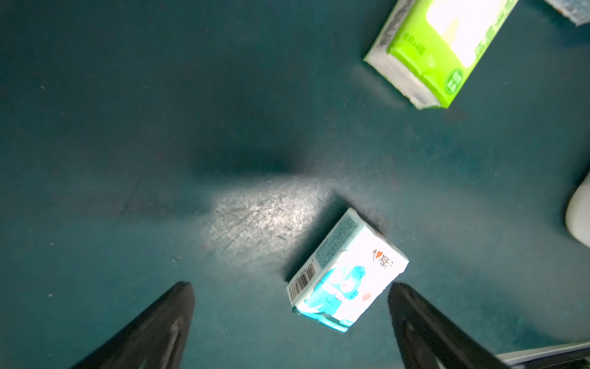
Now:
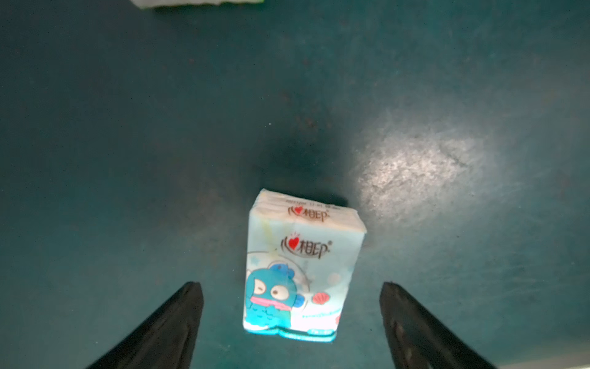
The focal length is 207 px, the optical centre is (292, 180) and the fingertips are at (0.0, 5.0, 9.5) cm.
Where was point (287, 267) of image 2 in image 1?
[363, 269]
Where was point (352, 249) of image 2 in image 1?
[400, 269]
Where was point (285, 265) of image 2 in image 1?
[364, 267]
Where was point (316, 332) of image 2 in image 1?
[345, 322]
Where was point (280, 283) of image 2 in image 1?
[352, 279]
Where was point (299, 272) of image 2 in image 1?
[367, 275]
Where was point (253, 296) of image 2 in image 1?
[327, 284]
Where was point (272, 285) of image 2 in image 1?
[345, 279]
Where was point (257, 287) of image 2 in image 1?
[337, 278]
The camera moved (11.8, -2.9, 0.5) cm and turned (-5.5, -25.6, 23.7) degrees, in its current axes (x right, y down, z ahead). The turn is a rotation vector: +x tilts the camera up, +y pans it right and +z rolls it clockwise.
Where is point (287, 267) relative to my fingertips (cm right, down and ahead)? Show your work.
Same point in image 1: (363, 269)
Lens distortion: small
Without the rotation = (363, 269) rotated by (5.5, 25.6, -23.7) degrees = (529, 204)
Disparity in x = 529 - 287 = 242 px
Pixels from centre = 529 - 292 = 237 px
Depth = (focal length * move right - pixels from centre * move ahead) / disparity = (207 * 11.8 - 237 * 0.5) / 242 = (2442.6 - 118.5) / 242 = 2324.1 / 242 = 9.6 cm
Right of the camera ≈ -0.3 cm
Down from the camera ≈ 3.8 cm
From the fingertips = (right, down, depth) - fingertips = (-0.3, 3.8, 9.6) - (0.0, 5.0, 9.5) = (-0.3, -1.2, 0.1) cm
Between the fingers? maybe
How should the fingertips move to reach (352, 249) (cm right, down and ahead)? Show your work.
Same point in image 1: (400, 269)
Lens distortion: small
Without the rotation = (400, 269) rotated by (5.5, 25.6, -23.7) degrees = (602, 187)
Disparity in x = 602 - 352 = 250 px
Pixels from centre = 602 - 292 = 310 px
Depth = (focal length * move right - pixels from centre * move ahead) / disparity = (207 * 11.8 - 310 * 0.5) / 250 = (2442.6 - 155) / 250 = 2287.6 / 250 = 9.2 cm
Right of the camera = (x - centre x) * depth / focal length = (352 - 292) * 9.2 / 207 = 2.7 cm
Down from the camera = (y - centre y) * depth / focal length = (249 - 180) * 9.2 / 207 = 3.1 cm
From the fingertips = (right, down, depth) - fingertips = (2.7, 3.1, 9.2) - (0.0, 5.0, 9.5) = (2.7, -1.9, -0.3) cm
Between the fingers? no
